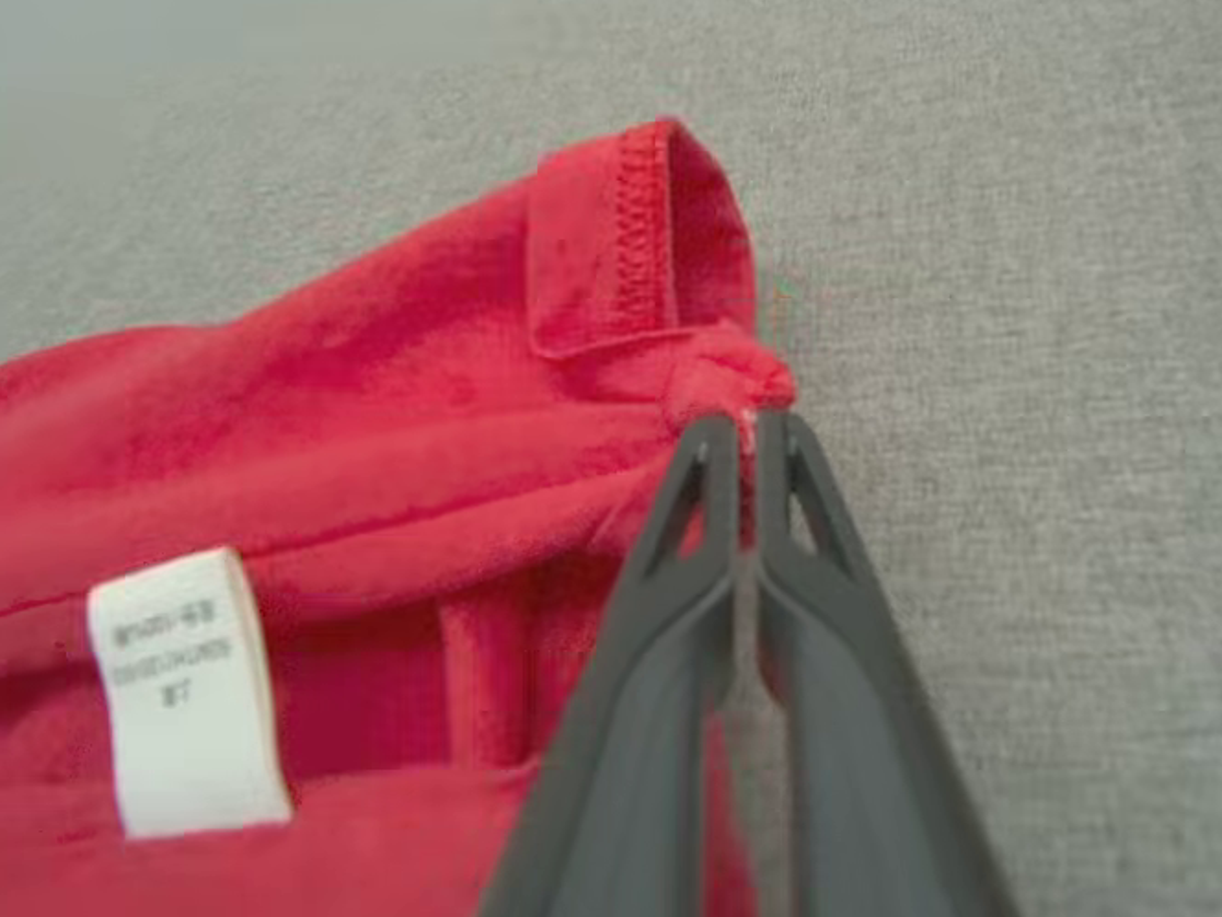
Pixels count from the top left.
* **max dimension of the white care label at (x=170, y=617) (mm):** 32
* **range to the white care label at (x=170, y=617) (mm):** 109
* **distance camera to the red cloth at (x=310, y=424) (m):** 0.137
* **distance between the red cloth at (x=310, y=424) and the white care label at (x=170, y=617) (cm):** 3.6
